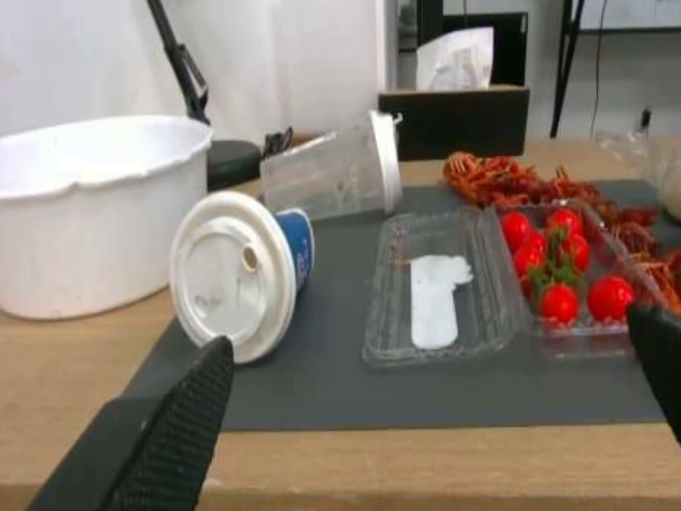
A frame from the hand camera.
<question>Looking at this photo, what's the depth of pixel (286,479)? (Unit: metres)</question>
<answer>0.257 m</answer>
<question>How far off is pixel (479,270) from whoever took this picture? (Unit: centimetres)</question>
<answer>40.6 cm</answer>
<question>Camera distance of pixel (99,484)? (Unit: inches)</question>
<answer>2.9 in</answer>
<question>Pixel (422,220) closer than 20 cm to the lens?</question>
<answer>no</answer>
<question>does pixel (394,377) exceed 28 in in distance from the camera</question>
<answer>no</answer>
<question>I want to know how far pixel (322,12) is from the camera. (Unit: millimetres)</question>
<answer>777 mm</answer>
